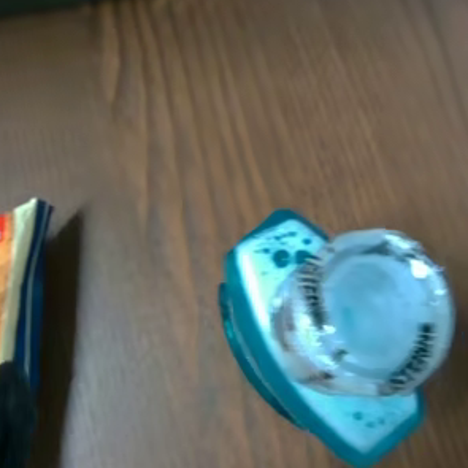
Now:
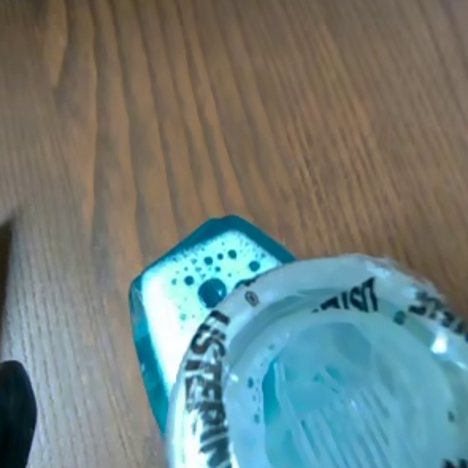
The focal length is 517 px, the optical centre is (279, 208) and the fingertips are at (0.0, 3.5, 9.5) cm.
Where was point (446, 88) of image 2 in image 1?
[436, 102]
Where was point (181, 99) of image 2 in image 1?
[216, 112]
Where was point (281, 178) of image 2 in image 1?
[300, 178]
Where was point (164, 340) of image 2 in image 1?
[251, 287]
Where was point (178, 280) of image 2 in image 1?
[259, 250]
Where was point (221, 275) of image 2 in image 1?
[286, 247]
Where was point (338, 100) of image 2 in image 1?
[346, 113]
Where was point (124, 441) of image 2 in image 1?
[178, 389]
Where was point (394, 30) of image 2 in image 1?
[392, 53]
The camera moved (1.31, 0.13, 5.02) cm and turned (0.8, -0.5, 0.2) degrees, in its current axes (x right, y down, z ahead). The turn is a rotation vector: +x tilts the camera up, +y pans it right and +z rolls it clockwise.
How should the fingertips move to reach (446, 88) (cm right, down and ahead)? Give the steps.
In image 1: (436, 102)
Lens distortion: small
Corrected for the turn = (436, 102) rotated by (-0.8, 0.5, -0.2) degrees = (440, 109)
Parallax in y = 109 - 88 = 21 px
Pixels from centre = 109 - 208 = -99 px
Depth = (focal length * move down - pixels from centre * move ahead) / parallax = (517 * 0.13 - (-99) * 5.02) / 21 = (67.21 - (-496.98)) / 21 = 564.19 / 21 = 26.9 cm
Right of the camera = (x - centre x) * depth / focal length = (446 - 279) * 26.9 / 517 = 8.7 cm
Down from the camera = (y - centre y) * depth / focal length = (88 - 208) * 26.9 / 517 = -6.2 cm
Offset = (right, down, depth) - fingertips = (8.7, -6.2, 26.9) - (0.0, 3.5, 9.5) = (8.7, -9.7, 17.4) cm
Between the fingers? no
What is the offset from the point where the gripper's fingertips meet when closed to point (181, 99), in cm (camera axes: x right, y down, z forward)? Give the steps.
In image 1: (216, 112)
Lens distortion: small
Corrected for the turn = (216, 112) rotated by (-0.8, 0.5, -0.2) degrees = (220, 120)
Parallax in x = 220 - 181 = 39 px
Pixels from centre = 220 - 279 = -59 px
Depth = (focal length * move right - pixels from centre * move ahead) / parallax = (517 * 1.31 - (-59) * 5.02) / 39 = (677.27 - (-296.18)) / 39 = 973.45 / 39 = 25.0 cm
Right of the camera = (x - centre x) * depth / focal length = (181 - 279) * 25.0 / 517 = -4.7 cm
Down from the camera = (y - centre y) * depth / focal length = (99 - 208) * 25.0 / 517 = -5.3 cm
Offset = (right, down, depth) - fingertips = (-4.7, -5.3, 25.0) - (0.0, 3.5, 9.5) = (-4.7, -8.8, 15.5) cm
Between the fingers? no
